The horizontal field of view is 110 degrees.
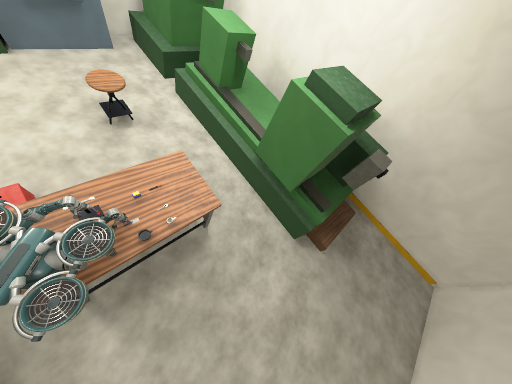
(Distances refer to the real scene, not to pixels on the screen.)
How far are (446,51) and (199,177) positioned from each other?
3224 mm

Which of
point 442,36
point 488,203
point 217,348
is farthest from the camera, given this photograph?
point 488,203

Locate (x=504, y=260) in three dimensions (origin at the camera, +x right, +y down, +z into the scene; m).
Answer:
(3.517, 0.969, 2.551)

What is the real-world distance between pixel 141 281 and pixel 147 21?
4677mm

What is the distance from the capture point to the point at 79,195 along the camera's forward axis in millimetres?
1513

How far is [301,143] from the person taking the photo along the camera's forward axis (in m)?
2.05

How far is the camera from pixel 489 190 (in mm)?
2359

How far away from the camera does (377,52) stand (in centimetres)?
254.5

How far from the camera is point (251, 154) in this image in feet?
9.34

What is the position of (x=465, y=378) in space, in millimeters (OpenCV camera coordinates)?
(2485, 2212, 2138)

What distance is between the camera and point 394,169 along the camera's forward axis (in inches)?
119.20

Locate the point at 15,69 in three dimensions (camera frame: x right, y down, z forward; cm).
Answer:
(-357.6, -182.2, 268.1)

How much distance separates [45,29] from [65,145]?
217.3cm

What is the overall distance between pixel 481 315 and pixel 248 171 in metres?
3.94

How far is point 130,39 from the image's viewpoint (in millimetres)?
3876

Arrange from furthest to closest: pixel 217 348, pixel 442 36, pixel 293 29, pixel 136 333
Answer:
pixel 293 29 > pixel 442 36 > pixel 217 348 > pixel 136 333

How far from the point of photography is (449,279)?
10.386 ft

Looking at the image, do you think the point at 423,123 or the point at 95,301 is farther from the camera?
the point at 423,123

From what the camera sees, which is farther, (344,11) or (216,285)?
(344,11)

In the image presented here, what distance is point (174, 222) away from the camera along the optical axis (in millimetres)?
1664

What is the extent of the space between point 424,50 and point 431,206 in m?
2.21

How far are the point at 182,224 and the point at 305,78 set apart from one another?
1948 mm

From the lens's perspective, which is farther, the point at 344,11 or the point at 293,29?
the point at 293,29
